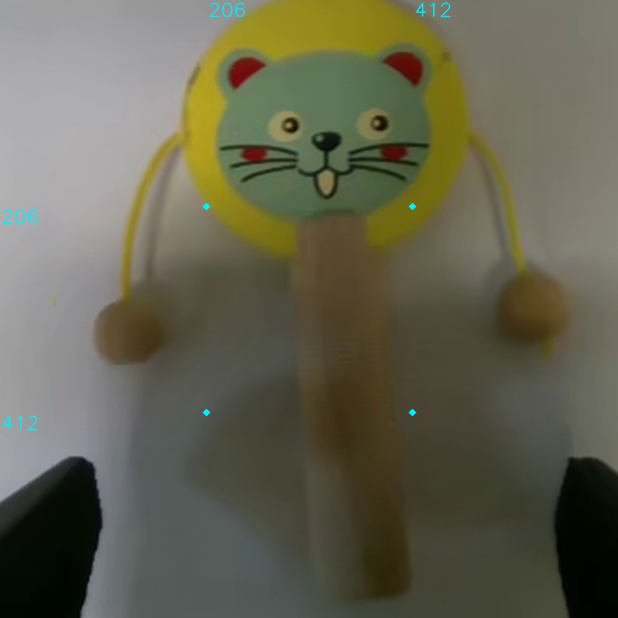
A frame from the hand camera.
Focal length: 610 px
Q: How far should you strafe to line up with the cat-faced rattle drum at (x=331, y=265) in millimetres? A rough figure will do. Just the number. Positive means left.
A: -7
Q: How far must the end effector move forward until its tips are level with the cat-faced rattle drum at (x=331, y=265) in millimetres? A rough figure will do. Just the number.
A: 24
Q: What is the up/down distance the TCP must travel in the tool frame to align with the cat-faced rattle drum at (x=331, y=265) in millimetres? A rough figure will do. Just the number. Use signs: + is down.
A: -26
